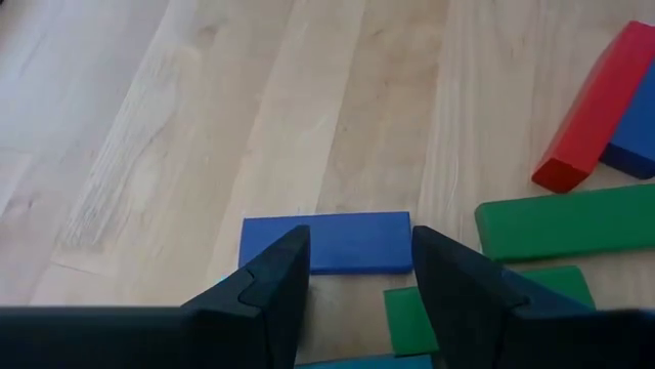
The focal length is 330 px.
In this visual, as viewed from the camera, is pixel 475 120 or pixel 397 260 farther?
pixel 475 120

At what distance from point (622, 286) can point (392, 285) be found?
0.290 feet

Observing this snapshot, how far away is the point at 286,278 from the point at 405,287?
0.085m

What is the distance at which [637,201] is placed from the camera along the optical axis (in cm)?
12.8

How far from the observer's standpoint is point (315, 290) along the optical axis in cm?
14.8

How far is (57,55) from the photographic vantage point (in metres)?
0.233

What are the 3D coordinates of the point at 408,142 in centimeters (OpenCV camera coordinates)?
(3.9, -2.2, 16.4)

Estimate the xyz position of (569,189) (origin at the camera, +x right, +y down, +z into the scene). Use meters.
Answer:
(0.100, 0.001, 0.137)

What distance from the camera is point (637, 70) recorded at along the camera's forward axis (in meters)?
0.135

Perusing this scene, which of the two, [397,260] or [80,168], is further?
[80,168]

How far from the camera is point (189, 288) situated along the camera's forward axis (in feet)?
0.522

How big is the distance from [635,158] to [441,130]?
0.077 metres

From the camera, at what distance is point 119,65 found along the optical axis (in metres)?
0.219

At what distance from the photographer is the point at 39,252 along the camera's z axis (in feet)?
0.593

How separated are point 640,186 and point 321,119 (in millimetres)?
140

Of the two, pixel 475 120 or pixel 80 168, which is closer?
pixel 475 120

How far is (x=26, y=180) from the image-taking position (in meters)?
0.199
